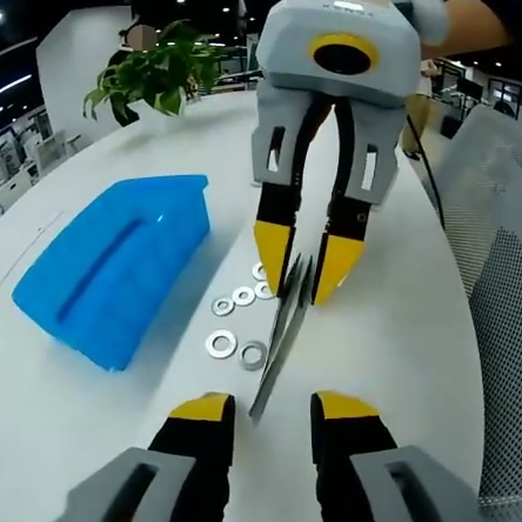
Query: Towing the potted plant and the washer at column 220, row 353 away from the lens together, is the washer at column 220, row 353 the trailing one?
Result: Yes.
Query: Reading the image from its top edge downward, does the potted plant come after the washer at column 220, row 353?
Result: No.
Query: A gripper starting at the camera moves straight at a fixed speed. Which of the potted plant or the washer at column 220, row 353 takes more time to reach?
Result: The potted plant.
Query: The potted plant never gets reached by a sideways scan starting at the image centre if the scan goes which way, left or right?
Result: Right.
Query: If the left and right halves of the photo were swapped, would the blue container at column 94, row 290 end up in the right half?
Result: Yes.
